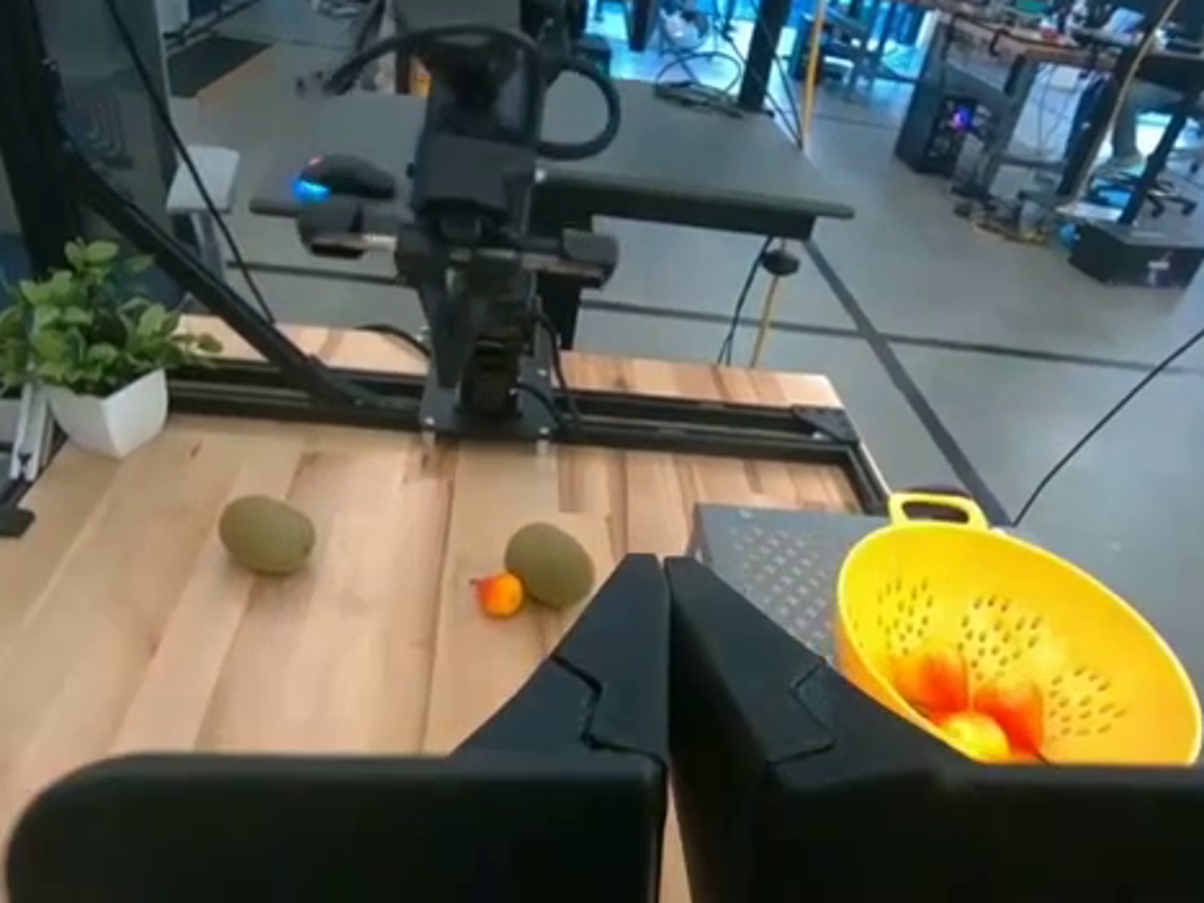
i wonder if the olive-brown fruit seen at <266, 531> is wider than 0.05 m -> yes
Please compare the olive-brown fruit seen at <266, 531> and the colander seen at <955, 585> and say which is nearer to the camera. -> Pretty sure it's the colander.
